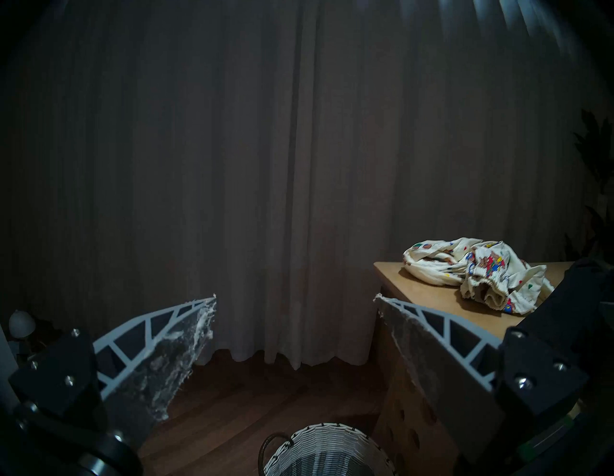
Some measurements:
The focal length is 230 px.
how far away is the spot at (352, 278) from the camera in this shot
0.981 meters
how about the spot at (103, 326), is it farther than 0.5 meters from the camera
yes
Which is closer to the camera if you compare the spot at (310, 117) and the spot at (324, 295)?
the spot at (310, 117)
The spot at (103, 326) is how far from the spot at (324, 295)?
1.185 meters
